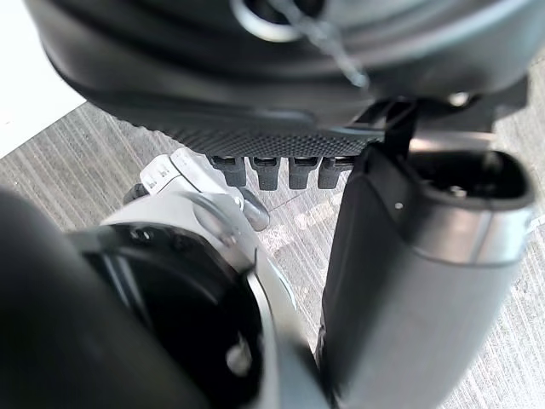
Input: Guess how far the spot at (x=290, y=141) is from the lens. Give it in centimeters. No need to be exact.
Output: I'd estimate 8 centimeters.
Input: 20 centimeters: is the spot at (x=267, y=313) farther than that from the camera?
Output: no
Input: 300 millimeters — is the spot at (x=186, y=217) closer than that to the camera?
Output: yes
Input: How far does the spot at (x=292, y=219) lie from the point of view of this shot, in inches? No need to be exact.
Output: 24 inches, roughly.
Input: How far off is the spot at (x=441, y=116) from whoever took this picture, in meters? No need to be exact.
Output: The camera is 0.04 meters from the spot at (x=441, y=116).
